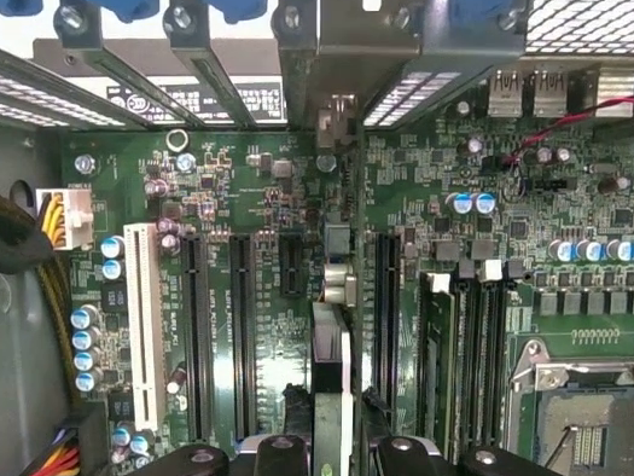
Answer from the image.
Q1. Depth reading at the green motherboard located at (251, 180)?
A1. By my estimate, the green motherboard located at (251, 180) is 20.0 cm from the camera.

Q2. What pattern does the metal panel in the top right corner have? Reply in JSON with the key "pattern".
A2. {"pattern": "mesh of small holes"}

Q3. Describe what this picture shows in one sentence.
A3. It shows the inside of an open computer case from above, with a green circuit board, slots, connectors and cables, and dark gripper parts at the bottom edge.

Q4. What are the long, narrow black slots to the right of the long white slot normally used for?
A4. They are normally used for plugging expansion cards into the computer.

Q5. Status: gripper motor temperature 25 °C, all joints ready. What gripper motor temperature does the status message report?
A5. The gripper motor temperature is reported as 25 °C.

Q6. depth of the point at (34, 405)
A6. The range from the camera to the point at (34, 405) is 18.3 cm.

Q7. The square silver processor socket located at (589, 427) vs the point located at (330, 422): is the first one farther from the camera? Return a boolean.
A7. true

